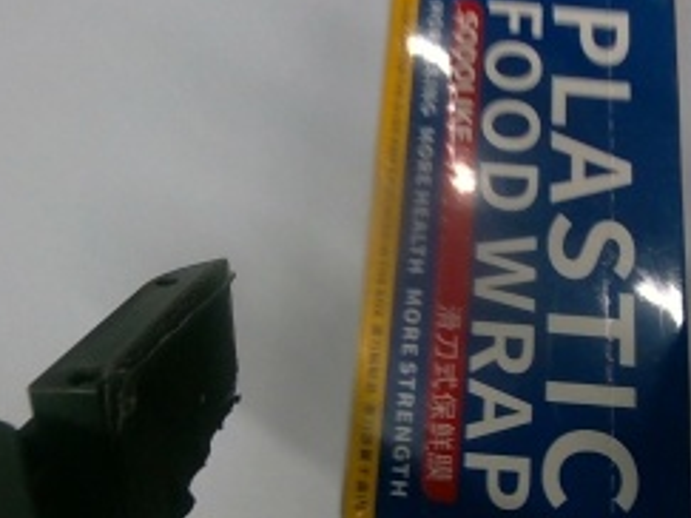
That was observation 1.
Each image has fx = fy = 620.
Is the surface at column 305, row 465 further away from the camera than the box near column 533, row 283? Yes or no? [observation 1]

yes

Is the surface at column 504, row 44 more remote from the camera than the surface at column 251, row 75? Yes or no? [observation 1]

no

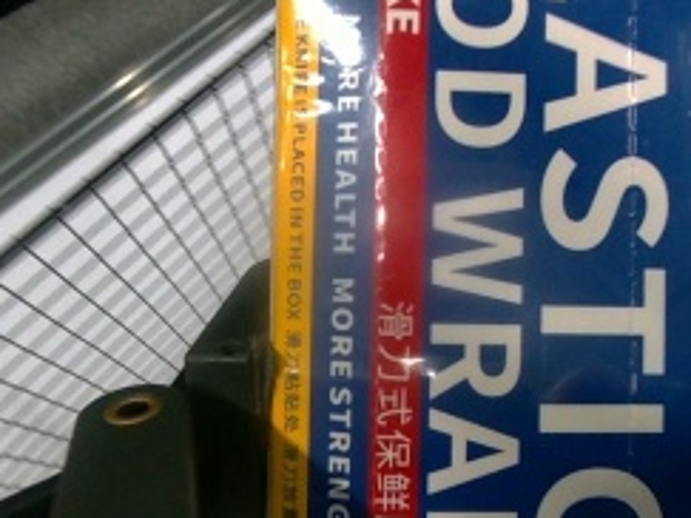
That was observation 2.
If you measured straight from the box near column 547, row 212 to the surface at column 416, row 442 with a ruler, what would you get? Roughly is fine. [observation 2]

about 1in

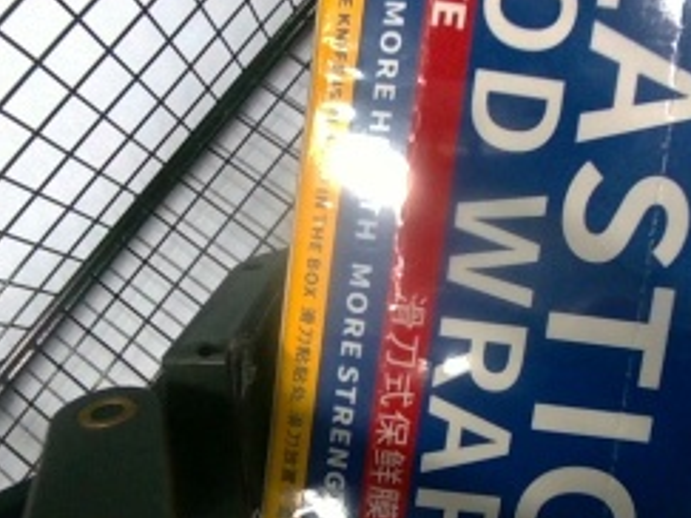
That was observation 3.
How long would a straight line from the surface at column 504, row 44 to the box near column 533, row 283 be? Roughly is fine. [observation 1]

about 2in

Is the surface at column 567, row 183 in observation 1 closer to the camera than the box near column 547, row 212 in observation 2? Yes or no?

no

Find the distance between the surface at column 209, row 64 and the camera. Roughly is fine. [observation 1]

about 7in

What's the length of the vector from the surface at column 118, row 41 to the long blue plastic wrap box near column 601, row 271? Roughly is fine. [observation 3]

about 5in

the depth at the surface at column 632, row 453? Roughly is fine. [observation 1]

about 3in

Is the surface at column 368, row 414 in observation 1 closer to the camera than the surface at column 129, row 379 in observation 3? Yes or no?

yes

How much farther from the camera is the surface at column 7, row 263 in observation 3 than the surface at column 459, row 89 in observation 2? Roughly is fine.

4in

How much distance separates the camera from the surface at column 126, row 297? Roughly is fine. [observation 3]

about 8in

